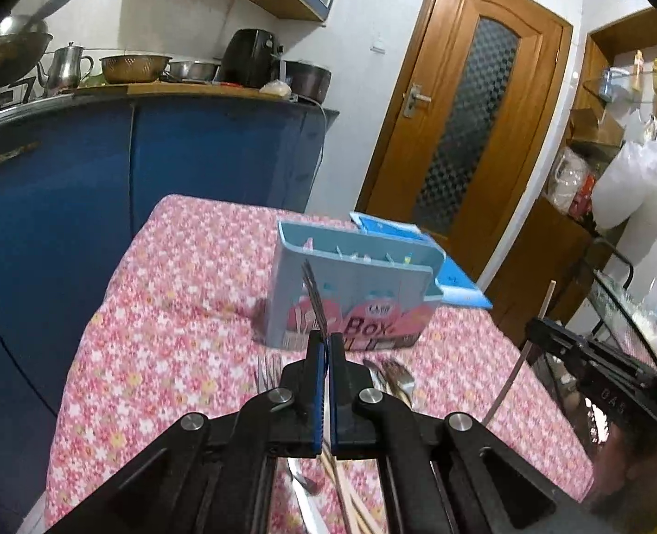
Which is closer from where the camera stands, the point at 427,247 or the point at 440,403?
the point at 440,403

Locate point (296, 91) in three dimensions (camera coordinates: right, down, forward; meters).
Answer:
(-0.153, -0.848, 1.188)

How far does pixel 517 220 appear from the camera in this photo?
4.383 feet

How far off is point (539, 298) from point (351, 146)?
4.068ft

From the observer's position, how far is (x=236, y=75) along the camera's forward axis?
0.919 m

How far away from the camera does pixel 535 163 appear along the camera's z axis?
1193 mm

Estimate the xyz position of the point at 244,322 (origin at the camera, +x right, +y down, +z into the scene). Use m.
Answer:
(-0.089, 0.059, 0.290)

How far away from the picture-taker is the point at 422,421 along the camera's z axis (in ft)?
0.226

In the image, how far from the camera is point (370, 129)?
142.7 cm

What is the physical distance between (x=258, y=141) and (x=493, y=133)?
1.176 m

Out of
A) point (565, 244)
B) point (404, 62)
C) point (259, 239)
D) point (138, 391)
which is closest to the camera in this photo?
point (138, 391)

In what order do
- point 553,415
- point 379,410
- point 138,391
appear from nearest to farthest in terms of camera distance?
1. point 379,410
2. point 138,391
3. point 553,415

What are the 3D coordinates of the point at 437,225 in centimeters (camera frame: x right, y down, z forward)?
(61.2, -23.1, 151.3)

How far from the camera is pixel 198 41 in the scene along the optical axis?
0.846 m

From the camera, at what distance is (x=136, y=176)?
46.7 centimetres

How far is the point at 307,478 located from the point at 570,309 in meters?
1.005

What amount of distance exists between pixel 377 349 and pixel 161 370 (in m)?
0.229

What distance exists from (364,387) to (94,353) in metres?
0.254

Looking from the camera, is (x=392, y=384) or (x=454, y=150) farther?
(x=454, y=150)

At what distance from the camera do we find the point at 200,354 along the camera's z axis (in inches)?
9.38

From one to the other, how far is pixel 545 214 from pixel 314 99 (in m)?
1.270

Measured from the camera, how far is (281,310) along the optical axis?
0.849 feet

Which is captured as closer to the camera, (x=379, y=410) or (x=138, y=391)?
(x=379, y=410)
